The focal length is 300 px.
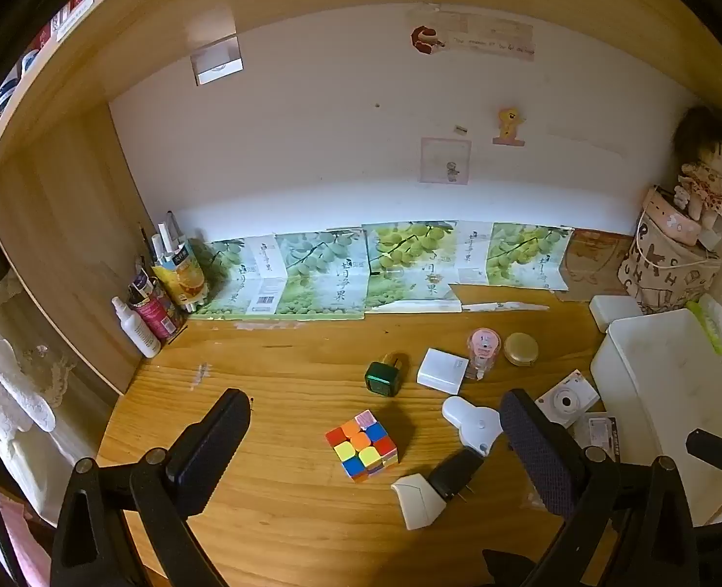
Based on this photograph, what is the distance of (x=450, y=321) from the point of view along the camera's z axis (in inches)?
17.22

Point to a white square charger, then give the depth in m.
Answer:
(442, 370), 0.347 m

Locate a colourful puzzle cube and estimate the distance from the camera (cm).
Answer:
[363, 445], 26.6 cm

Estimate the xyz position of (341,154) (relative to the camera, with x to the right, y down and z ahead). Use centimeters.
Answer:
(-2.9, -19.8, 39.5)

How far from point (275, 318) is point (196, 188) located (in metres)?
0.27

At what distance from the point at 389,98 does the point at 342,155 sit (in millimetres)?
108

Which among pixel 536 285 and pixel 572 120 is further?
pixel 536 285

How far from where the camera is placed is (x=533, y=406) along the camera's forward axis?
0.278 ft

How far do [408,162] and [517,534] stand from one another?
1.603 ft

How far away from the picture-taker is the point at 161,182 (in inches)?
16.80

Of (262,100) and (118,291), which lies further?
(118,291)

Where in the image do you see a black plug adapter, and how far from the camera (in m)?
[454, 474], 0.255 m

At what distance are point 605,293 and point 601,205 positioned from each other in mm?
168

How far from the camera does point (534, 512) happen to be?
219 mm

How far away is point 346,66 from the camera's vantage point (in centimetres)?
30.5

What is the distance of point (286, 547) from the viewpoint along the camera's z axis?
0.23 metres

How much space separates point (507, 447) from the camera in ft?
0.94

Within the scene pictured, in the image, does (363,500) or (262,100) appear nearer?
(363,500)

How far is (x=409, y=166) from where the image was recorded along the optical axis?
0.40m

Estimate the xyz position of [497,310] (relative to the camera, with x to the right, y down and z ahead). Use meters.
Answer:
(0.216, 0.025, 0.439)

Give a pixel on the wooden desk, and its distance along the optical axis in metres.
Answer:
[284,516], 0.257 metres
